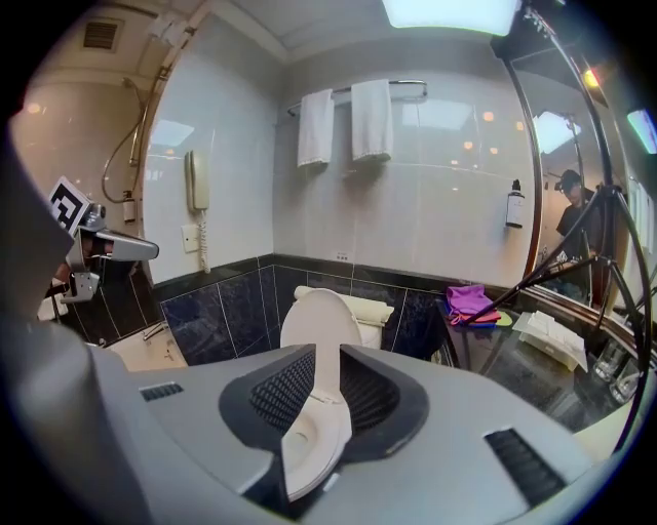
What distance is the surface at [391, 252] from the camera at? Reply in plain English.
0.570 m, roughly.
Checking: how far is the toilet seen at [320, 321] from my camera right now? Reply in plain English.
Estimated at 0.538 m.
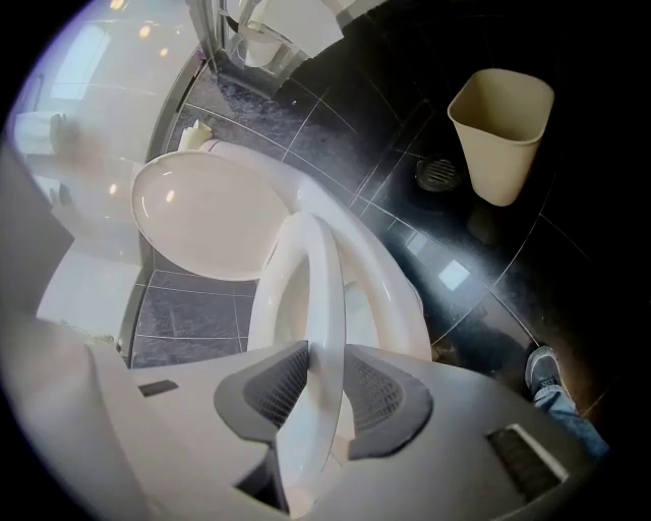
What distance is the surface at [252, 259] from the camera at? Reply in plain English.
0.439 m, roughly.
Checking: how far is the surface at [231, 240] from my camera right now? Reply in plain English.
Estimated at 0.388 m.
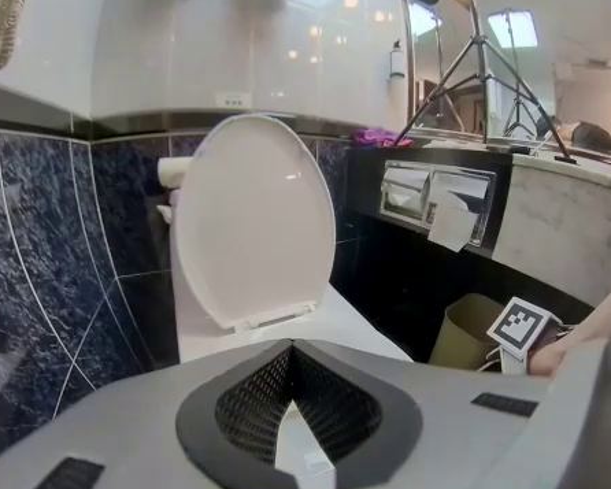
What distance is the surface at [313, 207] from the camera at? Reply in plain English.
0.478 m, roughly.
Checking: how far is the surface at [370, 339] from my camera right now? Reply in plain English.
Estimated at 0.417 m.
